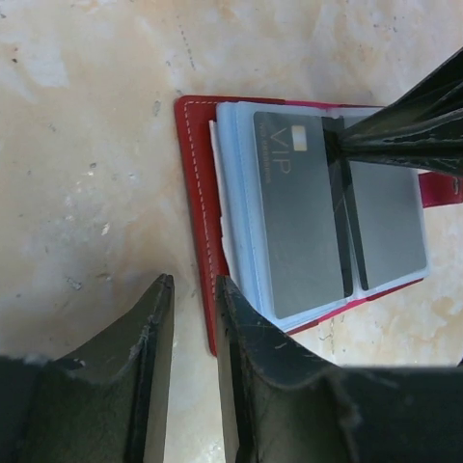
Should the red wallet be slid right or left to be centred horizontally, assuming the camera doesn't move?
left
Which direction on screen, down or up, brings the red wallet to the grey card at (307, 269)?
down
Horizontally in the photo, is the path from the grey card to the red wallet to the right or to the left?
right
If the gripper travels 6.5 cm the way it's pointing, do its fingertips pass the point level with the red wallet? True or false?
False
